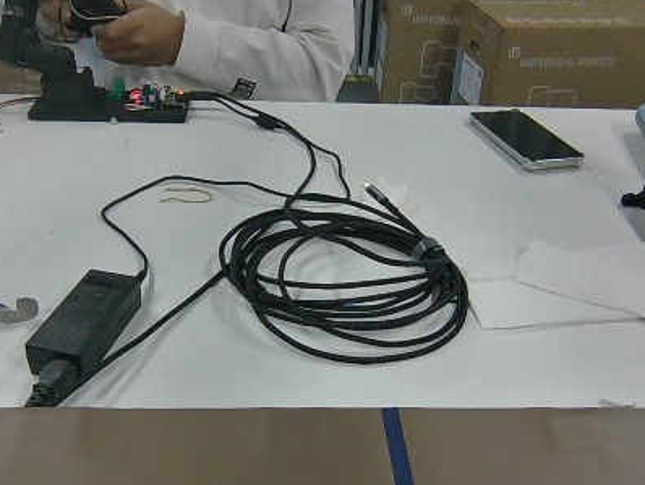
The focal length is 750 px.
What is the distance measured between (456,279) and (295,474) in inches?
12.76

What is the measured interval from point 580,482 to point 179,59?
94.0 cm

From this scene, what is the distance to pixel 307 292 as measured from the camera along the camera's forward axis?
654 millimetres

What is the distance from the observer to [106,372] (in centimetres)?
56.2

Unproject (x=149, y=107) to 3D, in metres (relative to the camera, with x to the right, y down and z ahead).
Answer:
(-0.221, -0.171, 0.975)

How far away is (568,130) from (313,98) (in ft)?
1.415

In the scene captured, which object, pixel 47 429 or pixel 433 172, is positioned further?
pixel 433 172

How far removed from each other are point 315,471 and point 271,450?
2.8 cm

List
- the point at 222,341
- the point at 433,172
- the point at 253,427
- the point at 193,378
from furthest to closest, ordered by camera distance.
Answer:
the point at 433,172 → the point at 222,341 → the point at 193,378 → the point at 253,427

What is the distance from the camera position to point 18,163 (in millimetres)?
854

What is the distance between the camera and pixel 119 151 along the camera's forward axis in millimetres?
891

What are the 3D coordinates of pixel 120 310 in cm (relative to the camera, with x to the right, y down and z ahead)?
(-15.9, 5.4, 59.2)

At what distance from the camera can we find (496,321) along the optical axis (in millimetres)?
635

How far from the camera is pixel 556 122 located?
3.364 ft

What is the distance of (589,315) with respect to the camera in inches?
25.59

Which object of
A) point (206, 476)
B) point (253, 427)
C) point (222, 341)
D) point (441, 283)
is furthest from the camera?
point (441, 283)

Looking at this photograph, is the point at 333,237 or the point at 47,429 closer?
the point at 47,429

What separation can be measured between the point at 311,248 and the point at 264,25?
64.3cm

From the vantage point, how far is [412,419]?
16.80 inches

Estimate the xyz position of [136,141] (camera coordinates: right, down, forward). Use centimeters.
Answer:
(-22.4, -12.1, 92.0)

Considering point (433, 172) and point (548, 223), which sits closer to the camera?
point (548, 223)

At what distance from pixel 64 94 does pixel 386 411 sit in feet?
2.304

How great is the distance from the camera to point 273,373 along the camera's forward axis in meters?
0.571
